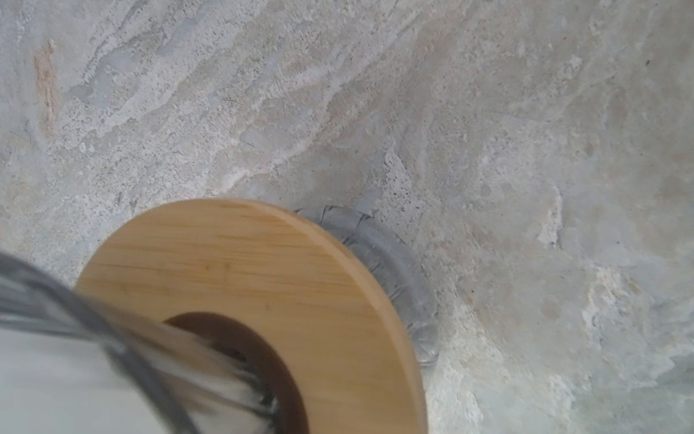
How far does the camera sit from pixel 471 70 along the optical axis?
19.0 centimetres

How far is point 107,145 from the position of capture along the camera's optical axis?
0.268 m

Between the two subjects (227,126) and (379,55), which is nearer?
(379,55)

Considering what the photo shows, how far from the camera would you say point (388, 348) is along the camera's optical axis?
10.0cm

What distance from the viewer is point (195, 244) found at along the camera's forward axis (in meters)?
0.116

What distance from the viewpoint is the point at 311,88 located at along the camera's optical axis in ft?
0.718

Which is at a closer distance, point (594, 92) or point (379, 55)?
point (594, 92)

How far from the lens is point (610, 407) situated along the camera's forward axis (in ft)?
0.576

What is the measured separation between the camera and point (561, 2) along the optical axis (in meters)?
0.176

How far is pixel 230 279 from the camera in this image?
0.113m

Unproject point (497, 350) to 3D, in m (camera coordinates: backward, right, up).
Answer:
(-0.191, 0.072, -0.060)

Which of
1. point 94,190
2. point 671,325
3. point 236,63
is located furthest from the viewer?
point 94,190

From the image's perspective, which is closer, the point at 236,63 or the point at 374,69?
the point at 374,69

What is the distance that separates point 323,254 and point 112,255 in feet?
0.221

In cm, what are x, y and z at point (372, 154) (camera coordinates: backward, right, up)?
(-20.9, 1.3, 2.9)

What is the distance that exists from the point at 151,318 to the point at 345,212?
113 mm

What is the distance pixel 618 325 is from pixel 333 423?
0.141 meters

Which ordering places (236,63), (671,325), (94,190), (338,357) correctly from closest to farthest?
1. (338,357)
2. (671,325)
3. (236,63)
4. (94,190)

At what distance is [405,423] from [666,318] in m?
0.140

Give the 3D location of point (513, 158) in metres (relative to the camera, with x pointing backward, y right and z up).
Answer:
(-0.186, 0.077, 0.025)

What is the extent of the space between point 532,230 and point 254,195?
14.6 cm

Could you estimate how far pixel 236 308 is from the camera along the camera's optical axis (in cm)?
11.2

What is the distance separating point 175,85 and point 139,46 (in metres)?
0.034
